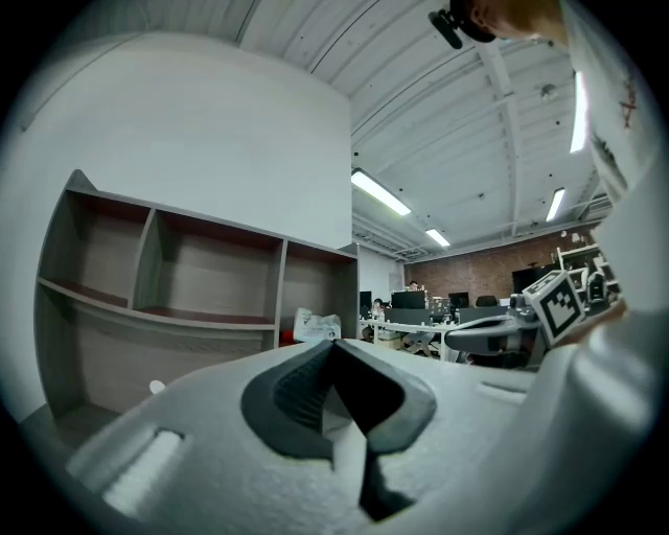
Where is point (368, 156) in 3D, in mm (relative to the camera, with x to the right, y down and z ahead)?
(429, -1414, 1767)

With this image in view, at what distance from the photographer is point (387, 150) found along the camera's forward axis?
166.1cm

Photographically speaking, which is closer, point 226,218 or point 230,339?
point 230,339

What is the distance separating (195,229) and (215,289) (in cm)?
16.7

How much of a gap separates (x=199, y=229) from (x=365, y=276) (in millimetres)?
4310

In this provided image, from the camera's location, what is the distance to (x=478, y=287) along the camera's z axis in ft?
11.83

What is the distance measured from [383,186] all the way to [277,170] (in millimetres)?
1602

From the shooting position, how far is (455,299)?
348.4cm

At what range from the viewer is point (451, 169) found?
1757 millimetres

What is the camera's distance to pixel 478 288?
3.60 metres

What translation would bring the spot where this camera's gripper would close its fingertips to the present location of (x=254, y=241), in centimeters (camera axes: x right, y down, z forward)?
(-22.5, -11.8, 28.5)

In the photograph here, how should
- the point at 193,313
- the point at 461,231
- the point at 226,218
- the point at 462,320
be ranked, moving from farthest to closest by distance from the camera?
the point at 461,231, the point at 462,320, the point at 226,218, the point at 193,313

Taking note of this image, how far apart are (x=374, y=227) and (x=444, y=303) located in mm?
2106

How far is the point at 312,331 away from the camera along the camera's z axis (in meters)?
0.41

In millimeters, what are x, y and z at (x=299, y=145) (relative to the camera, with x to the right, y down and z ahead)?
(-163, -554, 613)

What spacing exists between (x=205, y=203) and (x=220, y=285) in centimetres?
25.0

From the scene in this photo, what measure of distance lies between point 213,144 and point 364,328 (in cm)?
373.6

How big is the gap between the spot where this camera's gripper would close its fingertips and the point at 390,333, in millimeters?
2920

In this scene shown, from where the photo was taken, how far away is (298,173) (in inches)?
23.13

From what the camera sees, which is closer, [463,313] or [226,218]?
[226,218]

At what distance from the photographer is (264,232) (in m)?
0.35

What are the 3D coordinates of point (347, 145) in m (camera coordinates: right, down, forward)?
(0.077, -0.747, 0.838)

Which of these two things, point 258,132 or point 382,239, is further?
point 382,239

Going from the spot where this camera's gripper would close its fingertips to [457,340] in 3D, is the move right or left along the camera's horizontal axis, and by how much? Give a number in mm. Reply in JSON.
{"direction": "right", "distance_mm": 156}

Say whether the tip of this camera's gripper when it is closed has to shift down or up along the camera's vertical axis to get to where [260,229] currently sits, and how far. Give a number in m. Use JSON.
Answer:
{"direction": "up", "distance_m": 0.139}

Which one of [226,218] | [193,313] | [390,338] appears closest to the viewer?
[193,313]

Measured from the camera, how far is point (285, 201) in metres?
0.54
